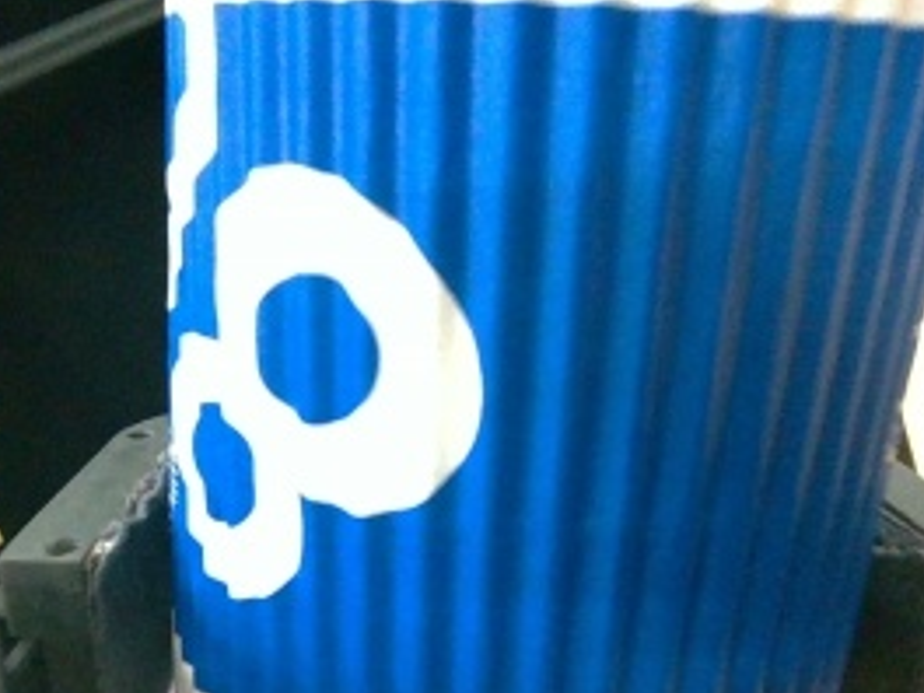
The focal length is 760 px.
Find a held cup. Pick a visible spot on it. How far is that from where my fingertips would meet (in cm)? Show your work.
Where the fingertips would meet: pixel (468, 456), depth ~ 11.2 cm
Held cup: pixel (544, 414), depth ~ 4.9 cm
Ahead = object depth - fingertip depth = 4.9 - 11.2 = -6.3 cm
Right of the fingertips ~ 0.0 cm
Down from the fingertips ~ -0.6 cm
Distance = sqrt(ahead**2 + right**2 + down**2) = sqrt((-6.3)**2 + 0.0**2 + (-0.6)**2) = 6.3 cm
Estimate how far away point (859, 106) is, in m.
0.05
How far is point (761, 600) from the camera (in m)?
0.06
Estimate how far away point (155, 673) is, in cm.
7.7
